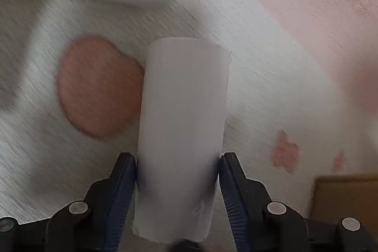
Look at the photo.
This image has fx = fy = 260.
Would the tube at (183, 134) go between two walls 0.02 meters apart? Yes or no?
No
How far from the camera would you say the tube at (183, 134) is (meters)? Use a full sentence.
Looking through the camera, the tube at (183, 134) is about 0.113 meters away.
